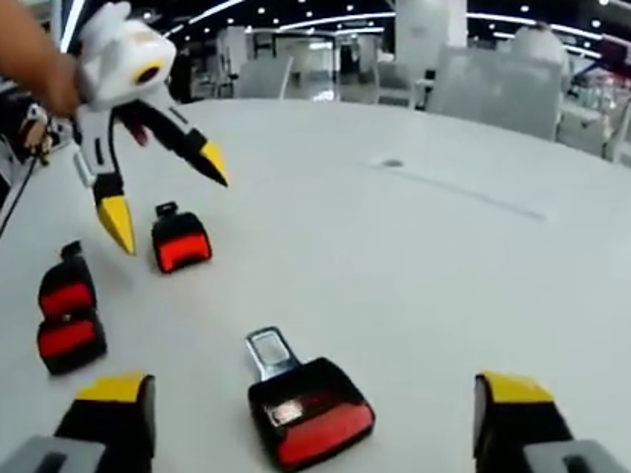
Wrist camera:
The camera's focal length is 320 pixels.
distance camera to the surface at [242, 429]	14.1 cm.
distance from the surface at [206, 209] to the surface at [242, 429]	28.1 cm.
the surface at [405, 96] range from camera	286.2 cm.
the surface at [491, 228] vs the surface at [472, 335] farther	The surface at [491, 228].
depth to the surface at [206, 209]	37.0 cm.
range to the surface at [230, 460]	12.5 cm.
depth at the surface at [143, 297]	23.1 cm.
